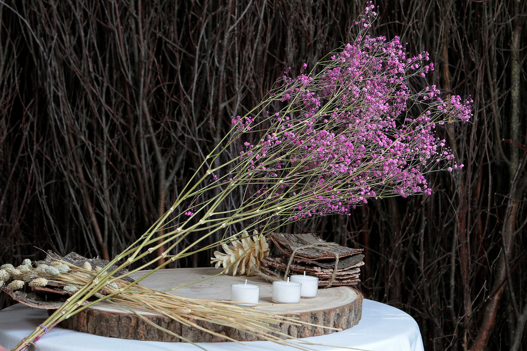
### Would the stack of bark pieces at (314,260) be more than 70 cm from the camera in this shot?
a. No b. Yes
b

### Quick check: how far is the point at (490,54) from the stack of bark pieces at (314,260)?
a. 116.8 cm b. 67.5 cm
b

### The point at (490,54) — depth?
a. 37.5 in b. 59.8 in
b

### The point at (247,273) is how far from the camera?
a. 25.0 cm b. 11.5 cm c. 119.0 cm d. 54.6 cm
c

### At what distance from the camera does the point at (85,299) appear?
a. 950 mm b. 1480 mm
a

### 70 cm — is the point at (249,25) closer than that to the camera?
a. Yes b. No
b

